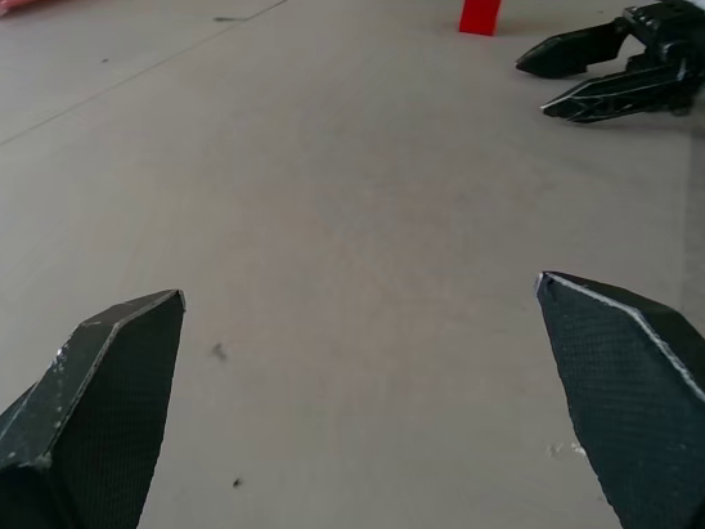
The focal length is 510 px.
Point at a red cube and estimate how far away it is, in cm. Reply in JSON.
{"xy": [483, 3], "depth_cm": 41.4}
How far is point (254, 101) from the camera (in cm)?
32.4
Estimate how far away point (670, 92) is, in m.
0.31
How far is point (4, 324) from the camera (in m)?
0.19
